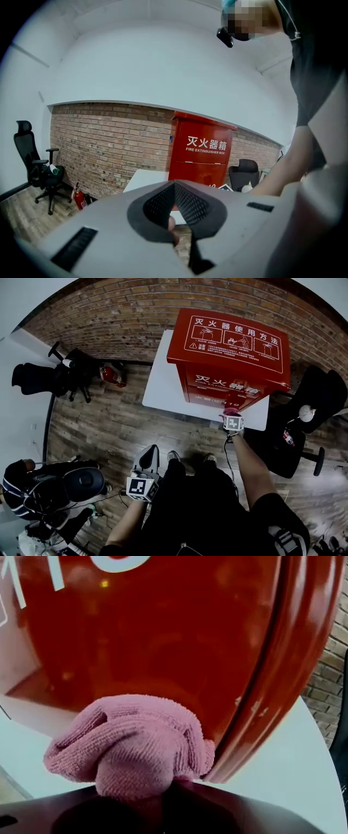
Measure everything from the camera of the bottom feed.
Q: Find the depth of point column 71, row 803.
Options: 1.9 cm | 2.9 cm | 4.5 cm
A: 4.5 cm
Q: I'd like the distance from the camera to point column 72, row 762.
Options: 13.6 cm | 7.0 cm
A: 7.0 cm
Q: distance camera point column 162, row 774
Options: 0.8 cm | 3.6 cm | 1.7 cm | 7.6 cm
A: 7.6 cm
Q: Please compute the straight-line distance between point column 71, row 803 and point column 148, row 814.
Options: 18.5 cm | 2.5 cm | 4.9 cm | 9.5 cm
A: 4.9 cm
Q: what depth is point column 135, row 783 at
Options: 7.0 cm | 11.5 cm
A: 7.0 cm
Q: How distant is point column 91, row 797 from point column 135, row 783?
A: 2.6 cm
